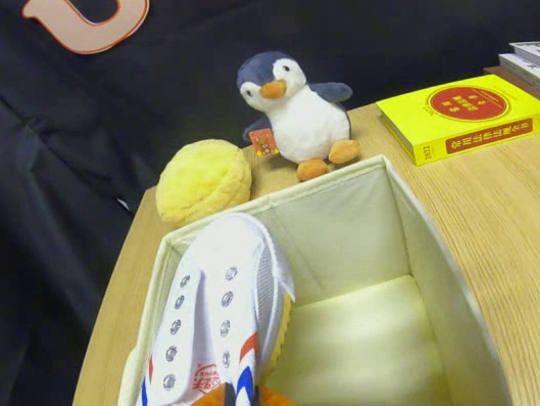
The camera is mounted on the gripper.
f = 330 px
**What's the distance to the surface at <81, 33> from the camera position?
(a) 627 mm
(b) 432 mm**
a

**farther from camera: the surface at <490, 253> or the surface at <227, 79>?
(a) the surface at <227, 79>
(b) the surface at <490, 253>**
a

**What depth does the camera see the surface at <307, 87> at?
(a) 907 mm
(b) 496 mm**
b

